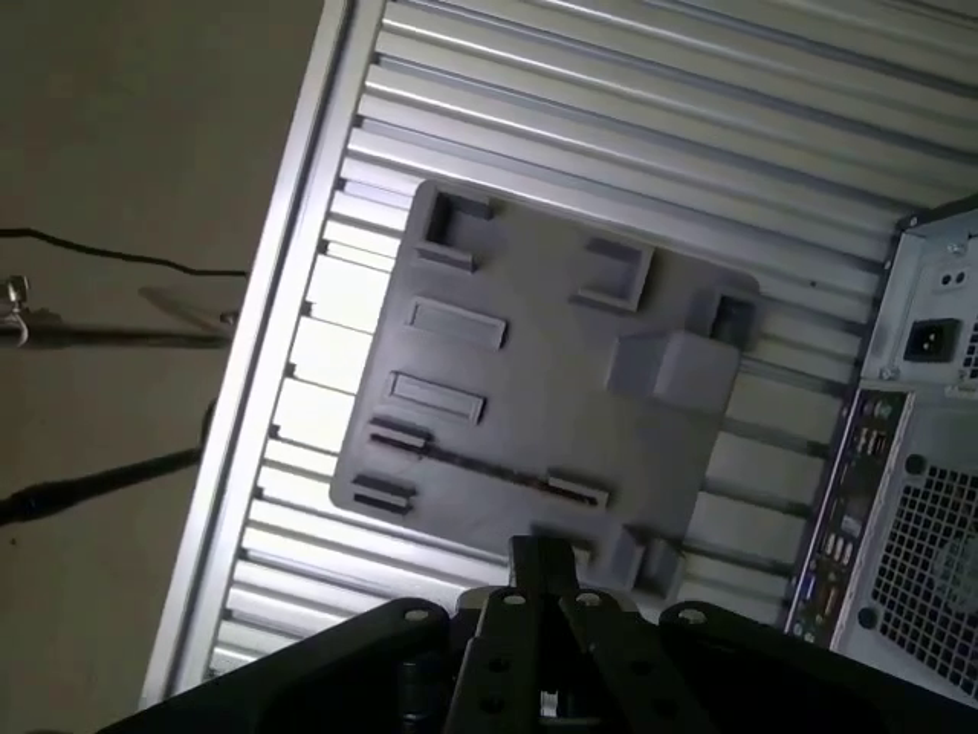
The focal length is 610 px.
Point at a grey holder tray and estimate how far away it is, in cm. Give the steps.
Pixel: (555, 360)
Opposite edges: (374, 338), (713, 440)
Span in pixels = √((713 - 374)² + (440 - 338)²) = 354 px
Physical span ≈ 21.5 cm
Depth = focal length × physical span / span in pixels = 610 × 21.5 / 354 = 37.0 cm
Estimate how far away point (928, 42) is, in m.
0.363
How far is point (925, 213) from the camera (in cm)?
34.3
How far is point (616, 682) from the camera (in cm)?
8.3
